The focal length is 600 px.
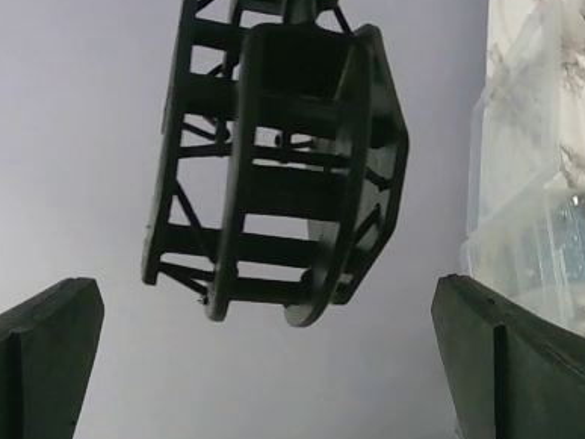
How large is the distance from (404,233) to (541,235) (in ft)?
0.868

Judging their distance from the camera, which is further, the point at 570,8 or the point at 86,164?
the point at 86,164

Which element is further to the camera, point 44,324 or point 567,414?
point 44,324

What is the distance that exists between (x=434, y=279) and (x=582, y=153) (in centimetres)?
33.3

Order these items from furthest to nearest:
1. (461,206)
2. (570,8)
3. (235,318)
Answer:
(235,318) > (461,206) > (570,8)

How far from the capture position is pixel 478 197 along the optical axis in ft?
2.095

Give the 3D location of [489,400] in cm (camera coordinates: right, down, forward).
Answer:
(3.7, 3.4, 11.2)

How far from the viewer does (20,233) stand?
2.313 feet

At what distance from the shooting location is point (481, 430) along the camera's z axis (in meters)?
0.116

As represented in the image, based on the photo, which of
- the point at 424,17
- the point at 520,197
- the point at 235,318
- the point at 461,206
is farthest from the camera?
the point at 235,318

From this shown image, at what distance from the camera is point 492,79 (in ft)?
1.851

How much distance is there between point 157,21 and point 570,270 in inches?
18.72

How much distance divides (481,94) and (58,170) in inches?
18.64

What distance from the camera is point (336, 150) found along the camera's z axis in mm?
130

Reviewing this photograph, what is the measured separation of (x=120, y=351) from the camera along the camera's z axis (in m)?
0.749

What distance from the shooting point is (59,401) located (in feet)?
0.396

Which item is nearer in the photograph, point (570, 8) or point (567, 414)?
point (567, 414)

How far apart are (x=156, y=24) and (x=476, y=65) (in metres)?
0.344

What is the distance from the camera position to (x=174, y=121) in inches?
5.29

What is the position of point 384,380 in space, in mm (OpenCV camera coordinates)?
(117, 203, 753)

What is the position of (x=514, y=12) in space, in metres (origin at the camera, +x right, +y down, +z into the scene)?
(0.191, -0.177, 0.504)

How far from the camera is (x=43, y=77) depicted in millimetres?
649

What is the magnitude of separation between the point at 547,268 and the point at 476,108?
28.5cm
